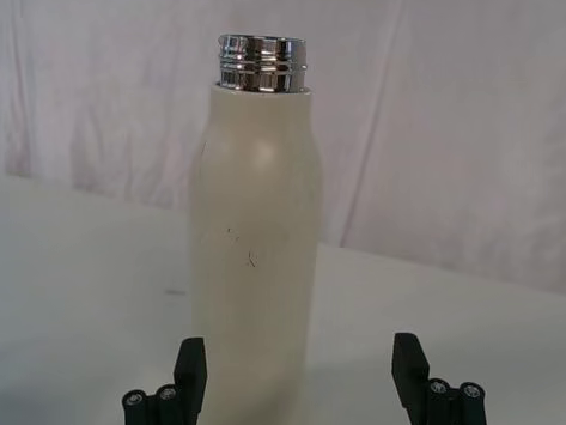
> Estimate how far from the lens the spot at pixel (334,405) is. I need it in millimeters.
About 312 millimeters
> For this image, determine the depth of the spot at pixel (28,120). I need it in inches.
About 28.1 inches
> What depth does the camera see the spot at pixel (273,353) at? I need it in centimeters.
About 23.3 centimeters
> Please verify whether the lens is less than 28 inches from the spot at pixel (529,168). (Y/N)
Y
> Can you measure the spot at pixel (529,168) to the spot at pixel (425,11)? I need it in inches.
About 7.7 inches
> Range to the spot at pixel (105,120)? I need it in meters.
About 0.665 meters
